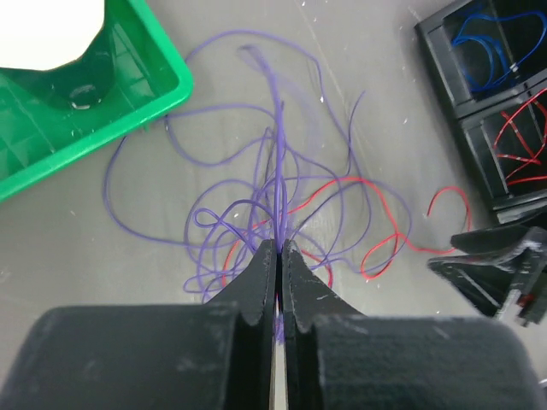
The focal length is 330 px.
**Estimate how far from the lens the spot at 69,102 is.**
25.6cm

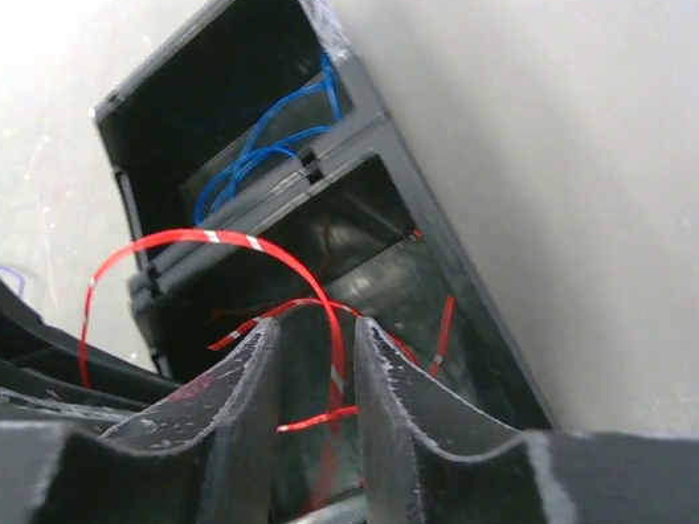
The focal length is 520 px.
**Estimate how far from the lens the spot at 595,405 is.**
20.5cm

